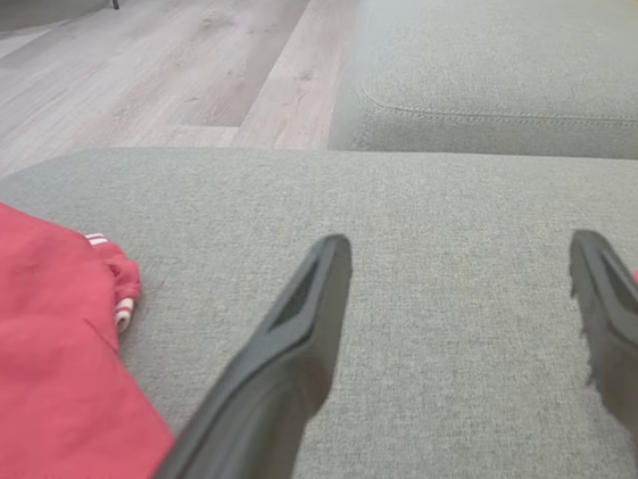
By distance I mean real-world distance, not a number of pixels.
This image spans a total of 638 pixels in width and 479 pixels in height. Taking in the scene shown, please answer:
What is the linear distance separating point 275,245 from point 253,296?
0.04 m

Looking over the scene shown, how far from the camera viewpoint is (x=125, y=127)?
133.7cm

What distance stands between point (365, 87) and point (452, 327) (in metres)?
0.44

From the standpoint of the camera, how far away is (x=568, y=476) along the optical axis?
19.0 centimetres

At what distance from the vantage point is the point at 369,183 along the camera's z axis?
379 millimetres

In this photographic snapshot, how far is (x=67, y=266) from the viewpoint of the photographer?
278mm

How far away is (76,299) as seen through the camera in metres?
0.27

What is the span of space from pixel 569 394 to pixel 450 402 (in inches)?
1.94

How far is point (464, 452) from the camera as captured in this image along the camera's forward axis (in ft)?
0.67

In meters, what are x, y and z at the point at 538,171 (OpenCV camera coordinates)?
(0.159, -0.049, 0.383)

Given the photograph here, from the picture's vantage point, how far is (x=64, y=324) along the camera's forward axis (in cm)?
23.4

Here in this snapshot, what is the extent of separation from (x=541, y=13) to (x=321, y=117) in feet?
2.26

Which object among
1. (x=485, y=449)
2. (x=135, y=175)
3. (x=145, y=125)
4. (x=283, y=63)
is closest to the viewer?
(x=485, y=449)

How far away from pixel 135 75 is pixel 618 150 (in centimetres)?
135.6

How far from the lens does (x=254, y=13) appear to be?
2.13 meters

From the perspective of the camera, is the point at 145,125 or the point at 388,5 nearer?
the point at 388,5

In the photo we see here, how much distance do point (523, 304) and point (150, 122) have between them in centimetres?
122.7

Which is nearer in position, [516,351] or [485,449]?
[485,449]

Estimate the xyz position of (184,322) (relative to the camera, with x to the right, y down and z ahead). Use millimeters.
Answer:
(-59, 38, 278)

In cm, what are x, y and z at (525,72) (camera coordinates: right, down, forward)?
(23.6, -19.4, 59.9)

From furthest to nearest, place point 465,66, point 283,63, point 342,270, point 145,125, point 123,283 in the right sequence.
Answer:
point 283,63, point 145,125, point 465,66, point 123,283, point 342,270

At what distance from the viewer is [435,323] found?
10.12 inches

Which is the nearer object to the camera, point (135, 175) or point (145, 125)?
point (135, 175)
